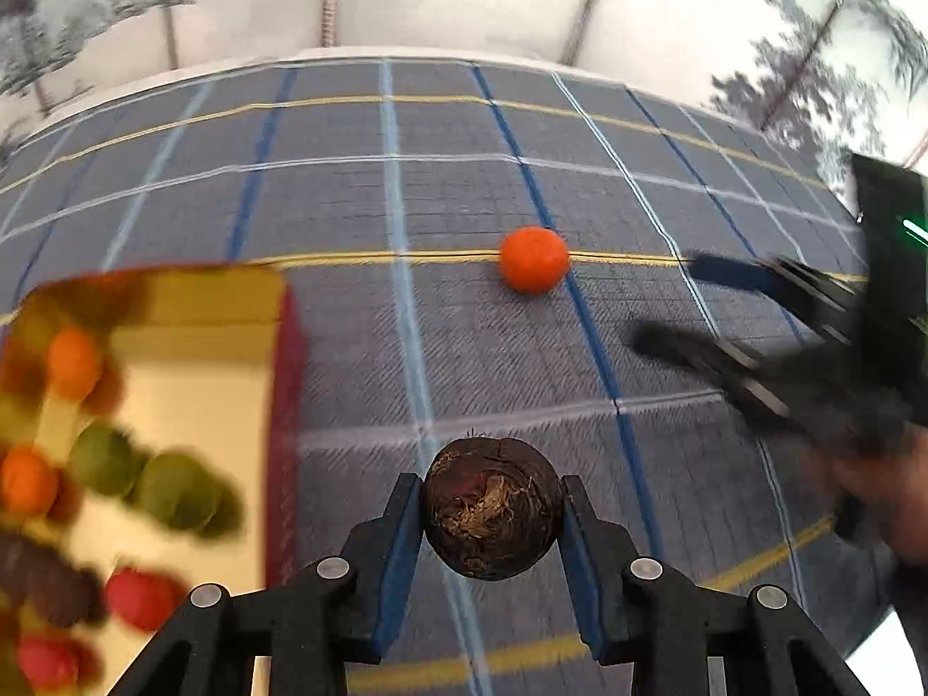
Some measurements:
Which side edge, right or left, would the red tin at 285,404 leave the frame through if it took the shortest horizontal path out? Left.
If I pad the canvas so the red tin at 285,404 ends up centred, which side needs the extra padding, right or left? Left.
